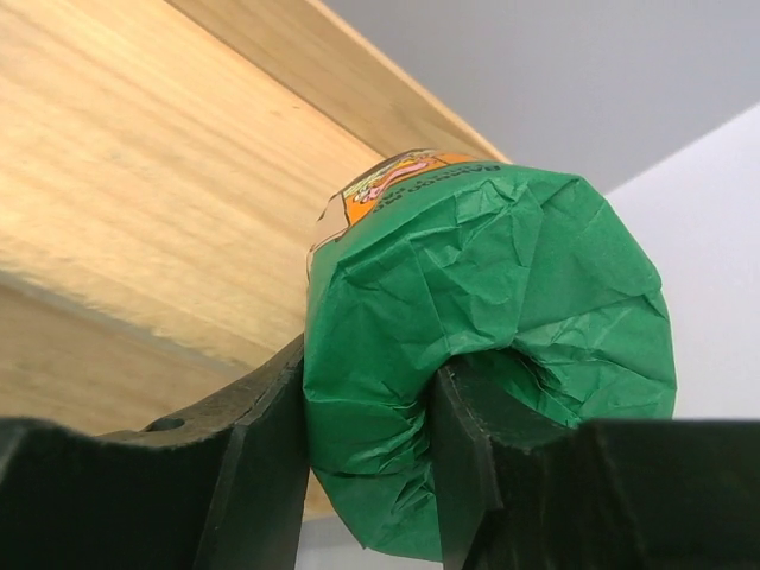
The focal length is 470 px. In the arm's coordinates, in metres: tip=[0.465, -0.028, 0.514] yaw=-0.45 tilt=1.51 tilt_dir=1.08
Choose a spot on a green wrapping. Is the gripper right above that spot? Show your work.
Green wrapping: at (447, 254)
Going straight down, the gripper lands at: (372, 340)
Offset right in the image ≈ -0.018 m (measured parallel to the ground, though from here the point appears right of the landing spot)
Offset up in the image ≈ -0.007 m (measured parallel to the ground, though from here the point appears above the landing spot)
Image right, in the arm's axes = (cos(yaw), sin(yaw)) = (cos(-0.45), sin(-0.45)) = (0.900, -0.435)
Image up, in the arm's axes = (-sin(yaw), cos(yaw)) = (0.435, 0.900)
Move = offset right · image right + offset up · image up = -0.018 · (0.900, -0.435) + (-0.007) · (0.435, 0.900) = (-0.019, 0.002) m
Target = tip + move = (0.465, -0.028) + (-0.019, 0.002) = (0.446, -0.026) m
Distance to move = √((-0.019)² + 0.002²) = 0.019 m
Lined up (within 0.02 m)? 0.019 < 0.02, so yes
